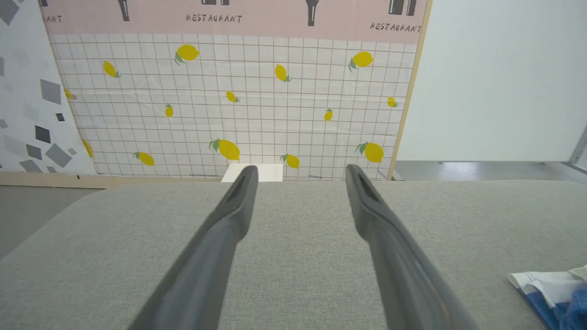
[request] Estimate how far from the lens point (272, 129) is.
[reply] 85.2 cm.
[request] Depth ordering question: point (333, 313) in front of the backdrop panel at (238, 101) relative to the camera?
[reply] Yes.
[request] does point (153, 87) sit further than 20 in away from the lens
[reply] Yes.
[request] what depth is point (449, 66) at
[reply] 92.5 cm.
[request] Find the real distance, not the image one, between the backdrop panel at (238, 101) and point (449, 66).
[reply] 88.3 cm.
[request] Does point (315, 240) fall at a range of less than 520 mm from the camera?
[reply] Yes.
